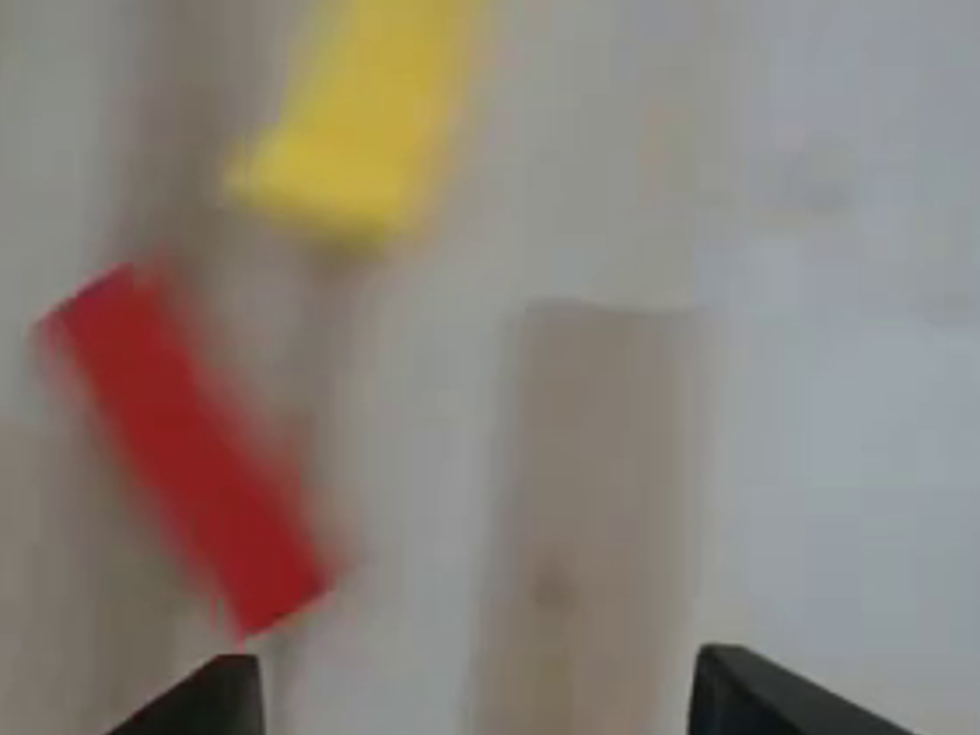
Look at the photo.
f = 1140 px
- width across the red brick near (190, 449): 2.8 cm.
- approx. length of the red brick near (190, 449): 8.0 cm.
- sensor-to-yellow arch block near (376, 54) distance: 22.7 cm.
